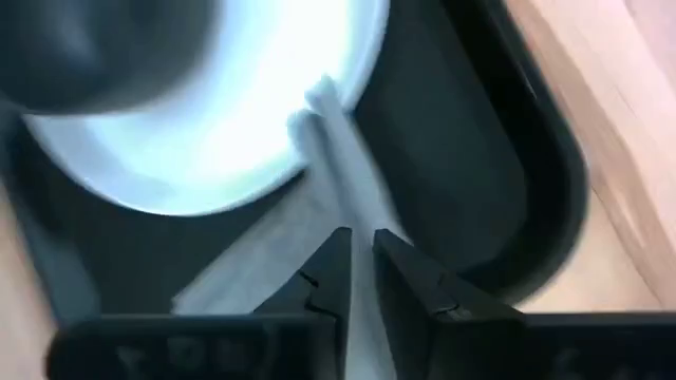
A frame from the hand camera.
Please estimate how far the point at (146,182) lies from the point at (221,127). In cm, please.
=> 6.9cm.
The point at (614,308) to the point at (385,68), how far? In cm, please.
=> 17.9cm.
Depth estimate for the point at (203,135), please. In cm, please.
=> 22.7cm.
